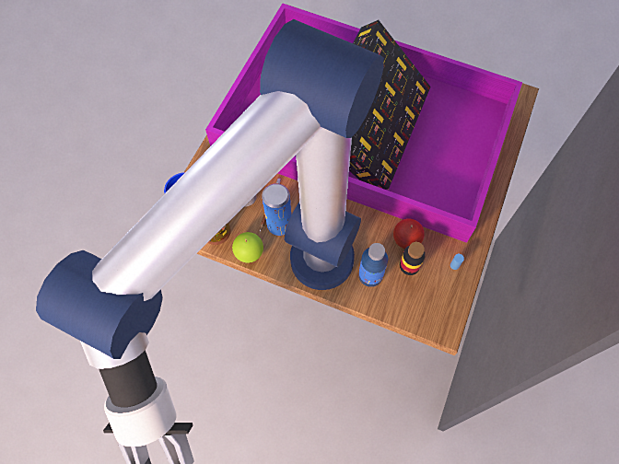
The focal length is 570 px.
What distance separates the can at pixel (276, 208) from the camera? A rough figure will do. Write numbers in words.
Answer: One hundred eight centimetres.
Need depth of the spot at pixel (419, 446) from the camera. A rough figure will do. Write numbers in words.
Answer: One hundred seventy-eight centimetres.
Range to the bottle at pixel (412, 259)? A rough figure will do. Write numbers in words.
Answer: One hundred nine centimetres.
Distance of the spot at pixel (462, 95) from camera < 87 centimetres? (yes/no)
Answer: No.
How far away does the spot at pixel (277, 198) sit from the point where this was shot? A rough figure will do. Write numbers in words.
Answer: One hundred eight centimetres.
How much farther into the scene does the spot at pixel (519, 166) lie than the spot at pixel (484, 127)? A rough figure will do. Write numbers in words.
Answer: Ninety-two centimetres.
